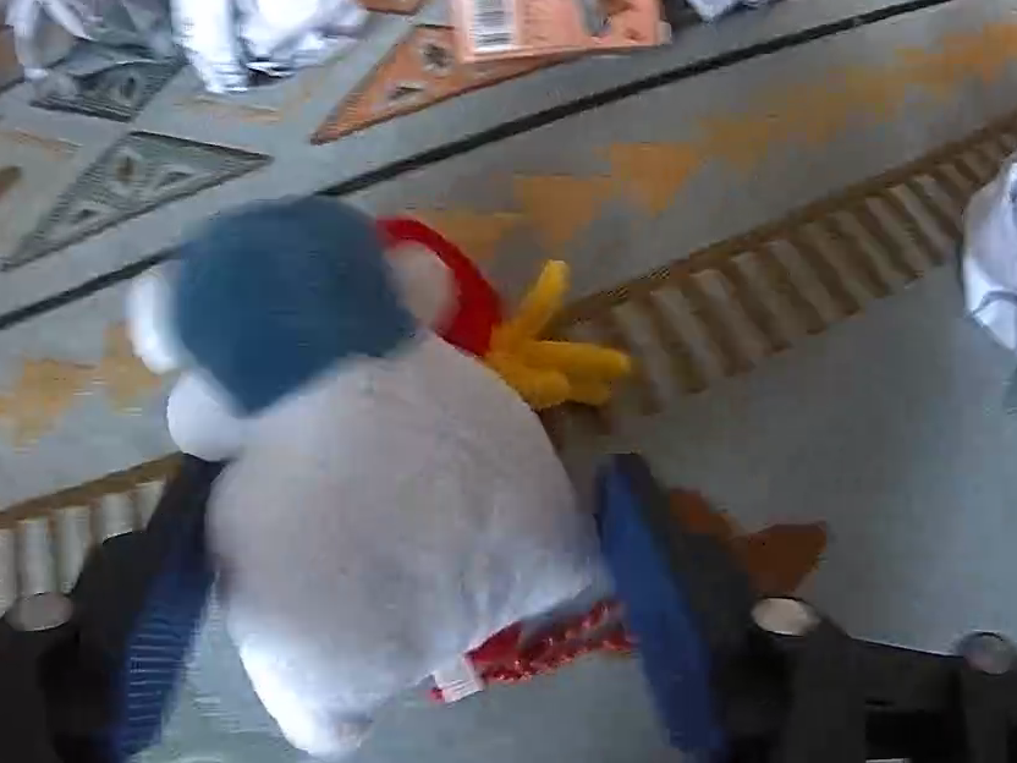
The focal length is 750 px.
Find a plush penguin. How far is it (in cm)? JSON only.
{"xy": [368, 471], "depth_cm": 9.6}
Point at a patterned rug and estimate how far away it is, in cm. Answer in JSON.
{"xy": [907, 619], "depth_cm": 10.2}
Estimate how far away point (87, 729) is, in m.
0.061
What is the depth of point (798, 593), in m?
0.110
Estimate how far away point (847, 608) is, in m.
0.106
